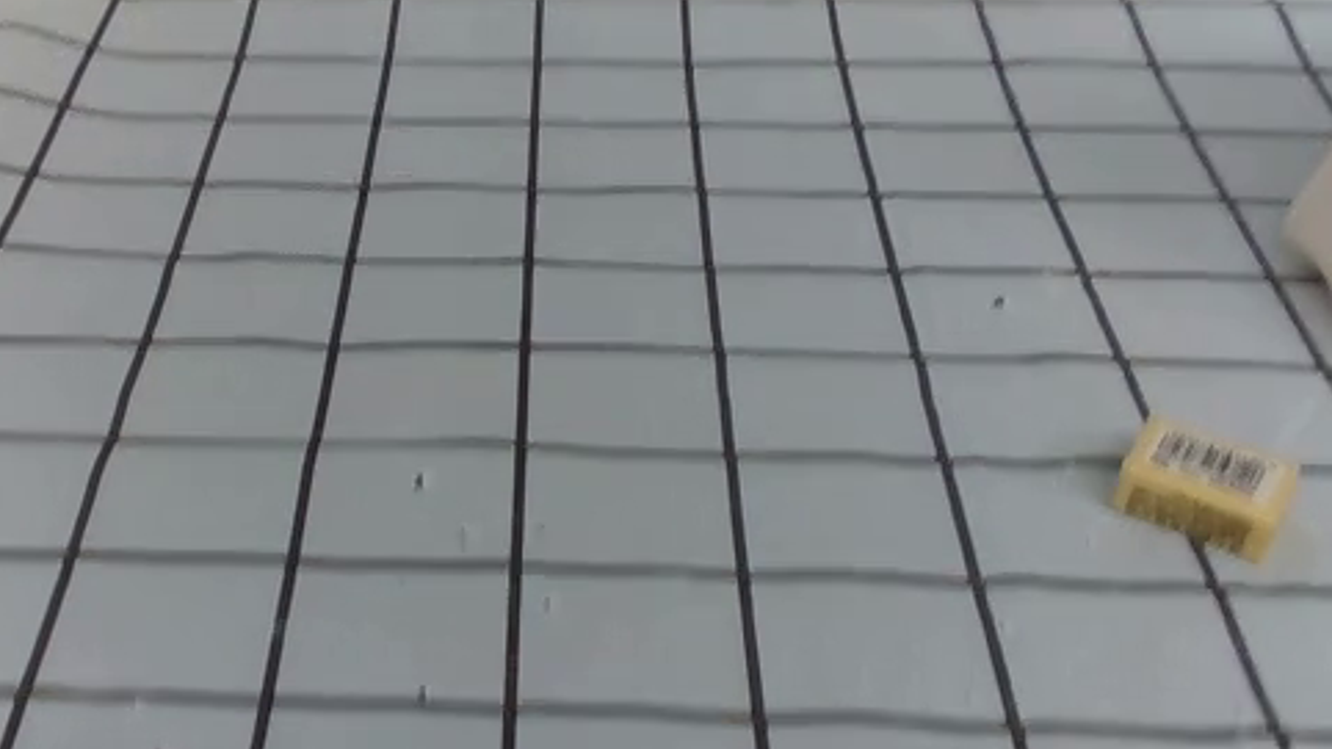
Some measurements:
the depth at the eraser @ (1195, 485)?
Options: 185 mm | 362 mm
362 mm
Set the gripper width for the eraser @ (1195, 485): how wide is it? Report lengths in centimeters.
2.3 cm
